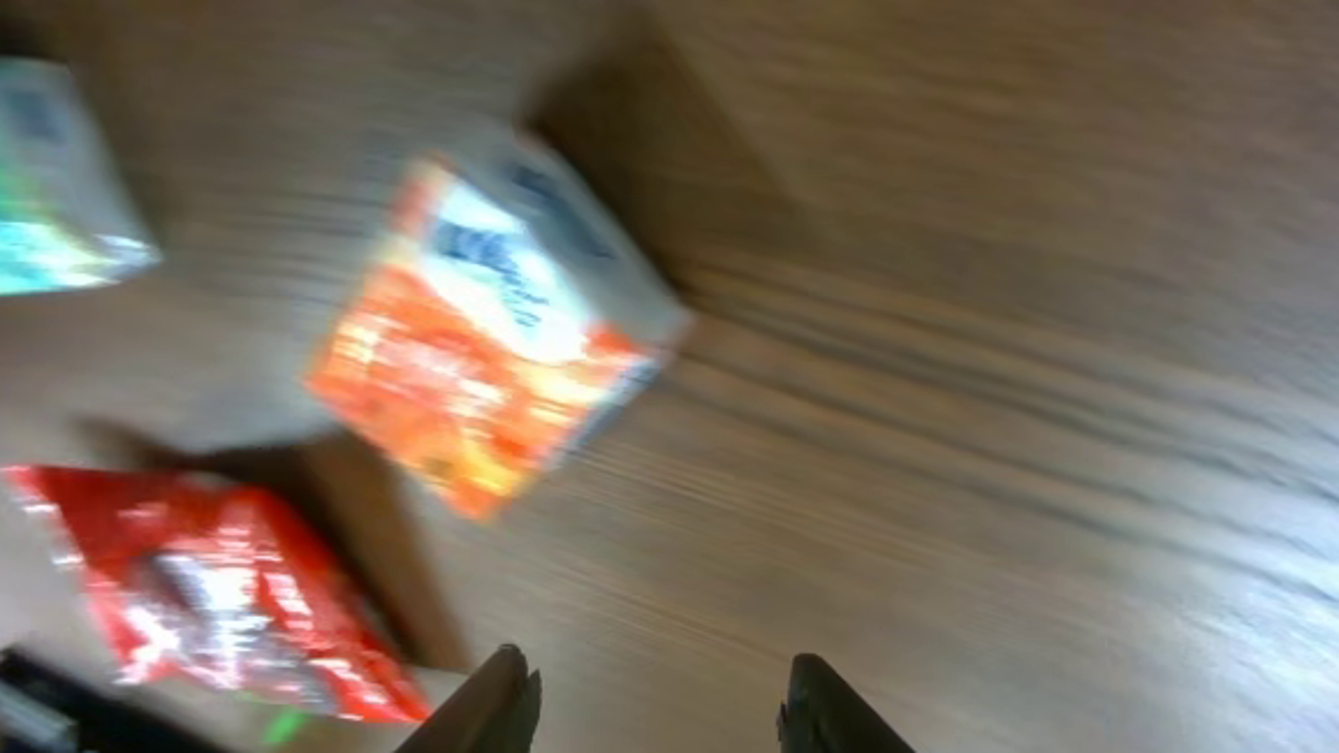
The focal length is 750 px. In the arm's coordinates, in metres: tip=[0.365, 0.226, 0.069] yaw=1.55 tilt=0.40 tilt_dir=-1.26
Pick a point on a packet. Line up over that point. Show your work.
Packet: at (513, 325)
Going straight down, the gripper lands at: (796, 401)
Gap right in the picture ~ -0.049 m
Gap up in the picture ~ 0.019 m
Picture right, in the arm's axes = (cos(yaw), sin(yaw)) = (cos(1.55), sin(1.55)) = (0.021, 1.000)
Picture up, in the arm's axes = (-sin(yaw), cos(yaw)) = (-1.000, 0.021)
Move = gap right * picture right + gap up * picture up = -0.049 * (0.021, 1.000) + 0.019 * (-1.000, 0.021) = (-0.020, -0.049) m
Target = tip + move = (0.365, 0.226) + (-0.020, -0.049) = (0.345, 0.177) m
Length of the move = sqrt((-0.020)**2 + (-0.049)**2) = 0.053 m
Lined up before the move (within 0.02 m)? 0.053 >= 0.02, so no
